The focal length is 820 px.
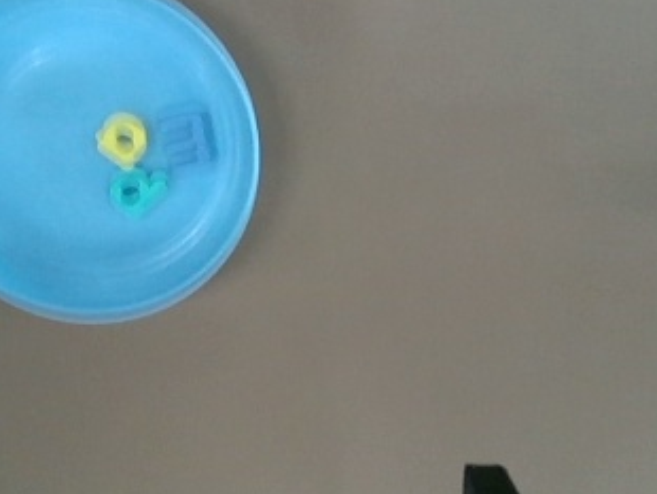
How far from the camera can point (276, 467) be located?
55.3 centimetres

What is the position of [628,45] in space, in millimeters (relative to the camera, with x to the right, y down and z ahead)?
(170, -115, 468)

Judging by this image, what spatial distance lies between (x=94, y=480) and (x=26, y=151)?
0.227m

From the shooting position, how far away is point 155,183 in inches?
18.48

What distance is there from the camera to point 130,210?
0.474 m

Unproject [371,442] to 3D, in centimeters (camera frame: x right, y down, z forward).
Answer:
(2.7, 12.6, 55.1)

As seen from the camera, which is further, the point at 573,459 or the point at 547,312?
the point at 573,459

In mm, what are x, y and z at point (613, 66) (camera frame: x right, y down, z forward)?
(162, -103, 471)

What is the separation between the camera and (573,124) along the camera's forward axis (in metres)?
0.482

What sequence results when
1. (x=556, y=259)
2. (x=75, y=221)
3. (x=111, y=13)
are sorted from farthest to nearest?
(x=556, y=259) > (x=75, y=221) > (x=111, y=13)

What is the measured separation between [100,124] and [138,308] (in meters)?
0.110

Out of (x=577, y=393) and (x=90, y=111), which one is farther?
(x=577, y=393)

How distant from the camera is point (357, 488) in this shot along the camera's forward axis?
1.847 ft

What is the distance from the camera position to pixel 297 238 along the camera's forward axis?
1.630 ft

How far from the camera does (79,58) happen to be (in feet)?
1.458

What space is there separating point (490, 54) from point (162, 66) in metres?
0.186

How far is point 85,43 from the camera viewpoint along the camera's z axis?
44.1cm

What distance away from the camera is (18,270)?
479mm

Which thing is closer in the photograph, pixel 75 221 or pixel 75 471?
pixel 75 221

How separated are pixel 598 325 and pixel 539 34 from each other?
7.38 inches

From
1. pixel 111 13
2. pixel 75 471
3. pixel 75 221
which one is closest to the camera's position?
pixel 111 13

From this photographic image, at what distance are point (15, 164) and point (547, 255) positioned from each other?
1.055ft

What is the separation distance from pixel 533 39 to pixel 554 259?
13.5 cm
